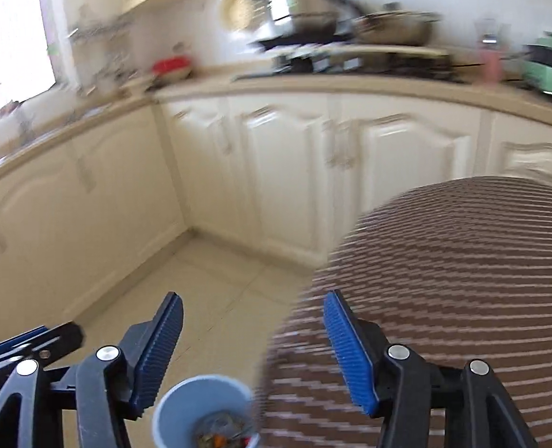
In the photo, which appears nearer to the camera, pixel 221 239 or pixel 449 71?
pixel 449 71

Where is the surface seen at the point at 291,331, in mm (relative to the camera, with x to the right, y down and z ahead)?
(12, 76, 200)

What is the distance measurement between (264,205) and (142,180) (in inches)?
21.68

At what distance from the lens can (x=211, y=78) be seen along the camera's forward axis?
1192mm

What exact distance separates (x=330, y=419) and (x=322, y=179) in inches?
31.50

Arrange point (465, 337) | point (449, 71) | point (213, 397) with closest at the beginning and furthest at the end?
point (465, 337) < point (213, 397) < point (449, 71)

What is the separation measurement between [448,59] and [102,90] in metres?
1.70

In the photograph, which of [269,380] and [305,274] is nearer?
[269,380]

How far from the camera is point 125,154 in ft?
3.51

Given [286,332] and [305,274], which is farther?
[305,274]

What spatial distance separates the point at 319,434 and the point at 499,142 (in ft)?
2.32

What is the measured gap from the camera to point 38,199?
786 millimetres

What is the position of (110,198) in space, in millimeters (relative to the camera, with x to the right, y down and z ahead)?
(-669, -106, 1056)

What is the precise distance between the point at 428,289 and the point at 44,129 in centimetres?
170.7

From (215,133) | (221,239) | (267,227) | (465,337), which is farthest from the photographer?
(221,239)

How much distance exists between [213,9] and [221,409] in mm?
1816

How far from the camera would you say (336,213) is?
930 mm

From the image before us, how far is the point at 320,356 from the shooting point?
0.559 feet

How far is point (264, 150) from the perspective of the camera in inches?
37.57

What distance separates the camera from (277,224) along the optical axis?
44.10 inches

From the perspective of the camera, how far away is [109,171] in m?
1.02

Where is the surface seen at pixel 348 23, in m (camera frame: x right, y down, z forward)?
(0.238, -0.620, 0.739)

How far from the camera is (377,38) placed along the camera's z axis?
68.6cm
